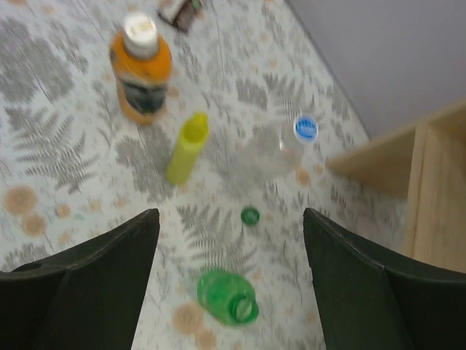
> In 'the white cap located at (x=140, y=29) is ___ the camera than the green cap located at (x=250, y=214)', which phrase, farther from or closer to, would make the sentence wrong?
Farther from
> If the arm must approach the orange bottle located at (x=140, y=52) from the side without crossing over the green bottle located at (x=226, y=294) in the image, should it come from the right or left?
Left
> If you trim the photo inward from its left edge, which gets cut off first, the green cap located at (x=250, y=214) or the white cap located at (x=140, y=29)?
The white cap
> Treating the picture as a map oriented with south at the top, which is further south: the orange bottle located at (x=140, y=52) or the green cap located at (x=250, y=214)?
The orange bottle
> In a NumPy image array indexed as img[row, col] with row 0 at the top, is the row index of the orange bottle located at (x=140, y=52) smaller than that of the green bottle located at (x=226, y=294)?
Yes
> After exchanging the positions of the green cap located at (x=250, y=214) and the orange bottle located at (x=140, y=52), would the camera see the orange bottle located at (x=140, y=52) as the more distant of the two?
Yes
